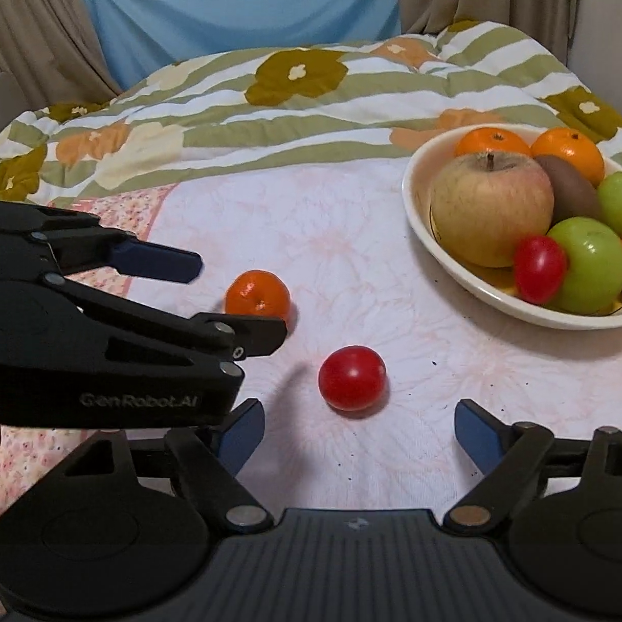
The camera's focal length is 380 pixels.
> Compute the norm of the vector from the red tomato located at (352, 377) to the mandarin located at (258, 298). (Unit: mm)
~67 millimetres.
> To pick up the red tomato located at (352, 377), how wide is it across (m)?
~0.033 metres.
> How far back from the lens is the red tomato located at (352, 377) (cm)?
~17.5 centimetres.
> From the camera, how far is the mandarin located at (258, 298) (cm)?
~19.8 centimetres.
